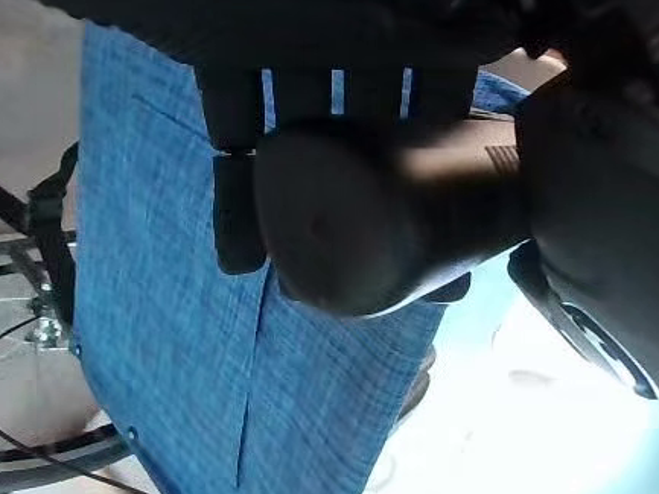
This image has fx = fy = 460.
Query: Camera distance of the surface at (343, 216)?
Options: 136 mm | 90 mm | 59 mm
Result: 90 mm
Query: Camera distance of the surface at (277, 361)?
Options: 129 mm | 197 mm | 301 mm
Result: 301 mm
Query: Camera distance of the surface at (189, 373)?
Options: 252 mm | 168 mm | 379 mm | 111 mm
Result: 379 mm
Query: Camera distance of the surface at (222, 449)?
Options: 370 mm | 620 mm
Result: 370 mm
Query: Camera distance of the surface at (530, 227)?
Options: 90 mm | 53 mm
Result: 90 mm
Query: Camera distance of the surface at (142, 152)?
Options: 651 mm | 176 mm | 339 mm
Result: 339 mm
